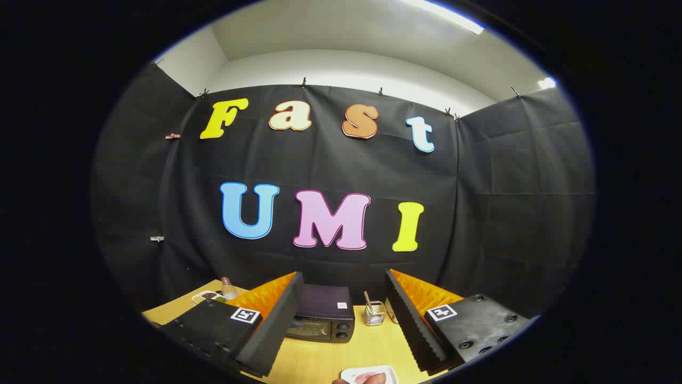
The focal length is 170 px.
The toaster oven seen at (324, 319) lies at roughly 14.5 in from the camera.
The spot at (283, 206) lies at roughly 29.2 in from the camera.
The spot at (367, 319) lies at roughly 21.1 in from the camera.
The spot at (260, 248) lies at roughly 27.7 in from the camera.
The spot at (329, 77) lies at roughly 33.2 in from the camera.
